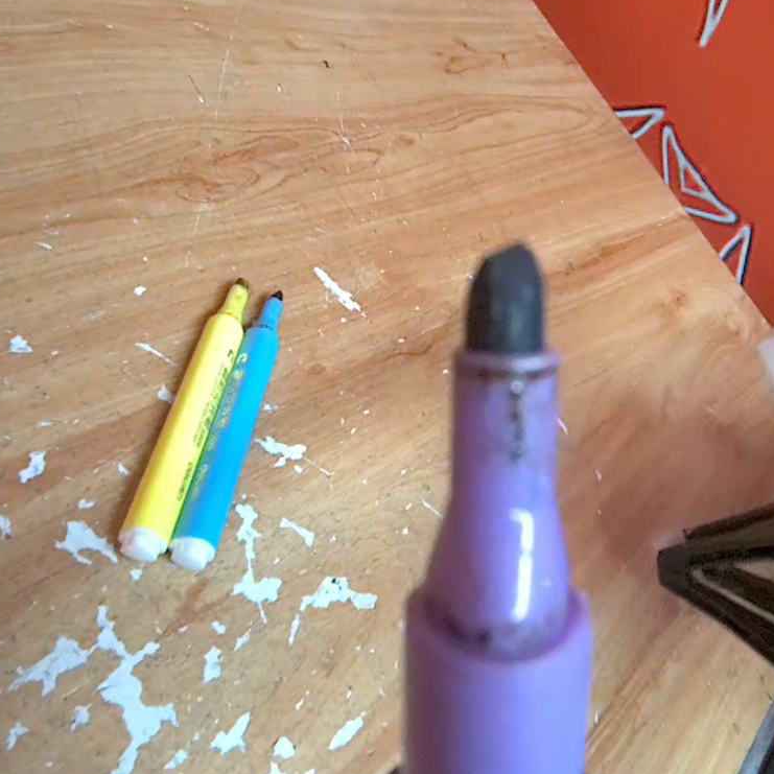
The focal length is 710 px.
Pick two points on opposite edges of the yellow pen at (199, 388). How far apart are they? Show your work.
Actual span ≈ 12.1 cm
Edge pixels: (135, 560), (241, 279)
Span in the image = √((241 - 135)² + (560 - 279)²) = 300 px
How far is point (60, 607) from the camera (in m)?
0.223
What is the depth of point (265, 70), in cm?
39.4
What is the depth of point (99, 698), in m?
0.218
